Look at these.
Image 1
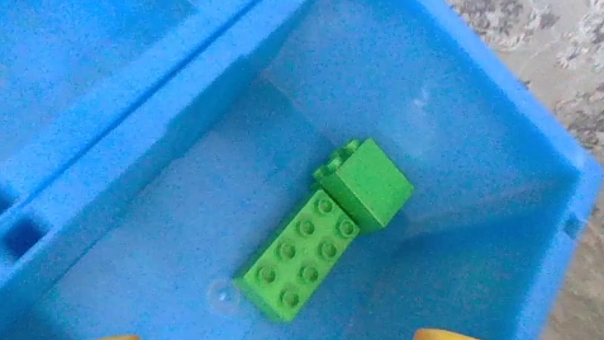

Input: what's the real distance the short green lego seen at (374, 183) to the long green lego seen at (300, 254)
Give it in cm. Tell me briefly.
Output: 5.3 centimeters or so.
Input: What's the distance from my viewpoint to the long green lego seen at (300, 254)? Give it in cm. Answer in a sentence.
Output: Its depth is about 24.2 centimeters.
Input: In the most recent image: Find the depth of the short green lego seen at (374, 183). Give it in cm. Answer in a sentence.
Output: It's 25.5 centimeters away.
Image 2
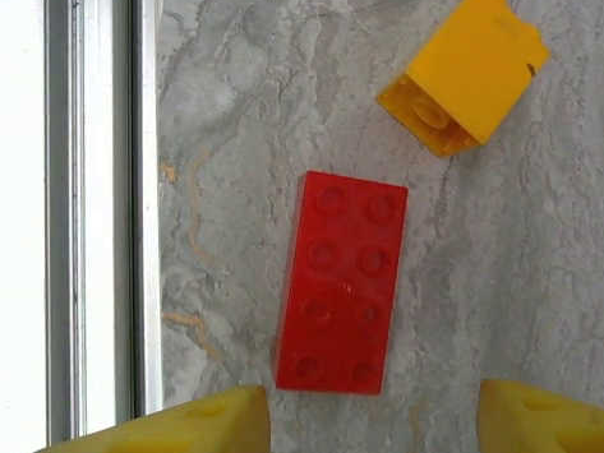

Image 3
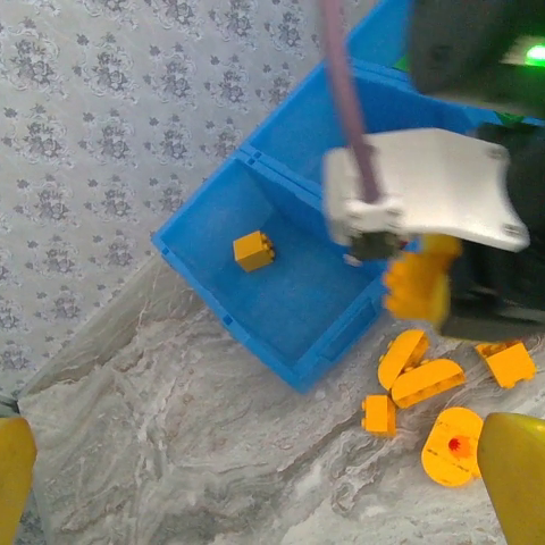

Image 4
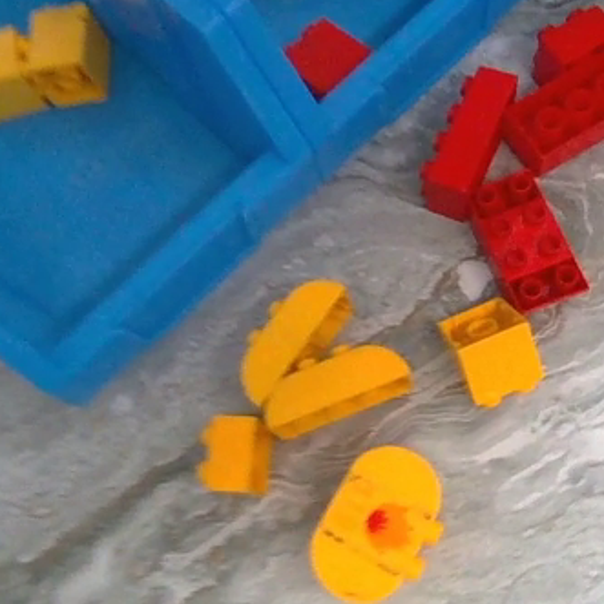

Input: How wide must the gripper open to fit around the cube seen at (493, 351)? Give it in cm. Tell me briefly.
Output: Somewhere near 3.3 centimeters.
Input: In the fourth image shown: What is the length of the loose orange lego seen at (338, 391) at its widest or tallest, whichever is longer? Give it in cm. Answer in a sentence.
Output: It measures roughly 6.2 centimeters.
